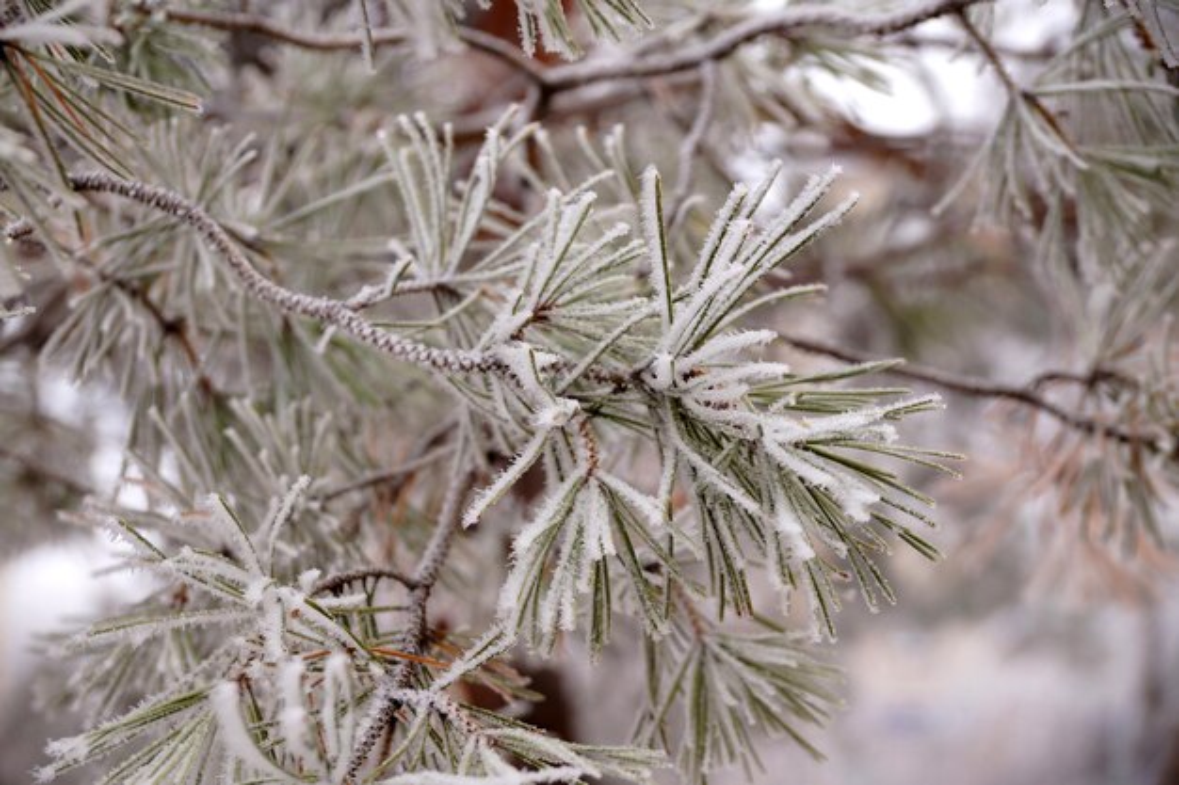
To grasp the foreground branch at (277, 292), the gripper must open about 6 mm.
For the thin branch fork at (987, 392), the width is 7 mm.
The thin branch fork at (987, 392) and the foreground branch at (277, 292) sit about 351 mm from each other.
